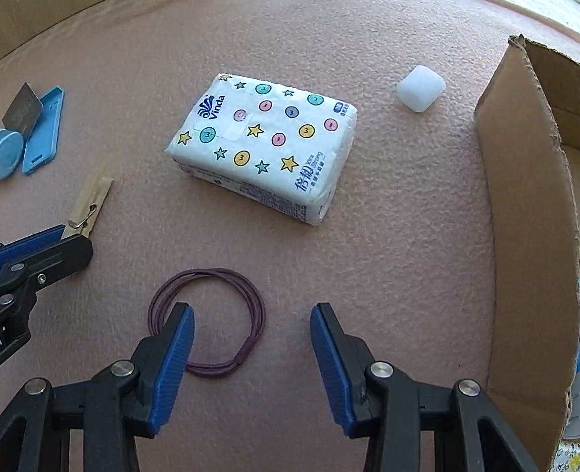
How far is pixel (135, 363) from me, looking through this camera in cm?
7.7
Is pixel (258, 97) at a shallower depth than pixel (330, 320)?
no
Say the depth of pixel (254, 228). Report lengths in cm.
13.8
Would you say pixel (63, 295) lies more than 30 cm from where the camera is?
no
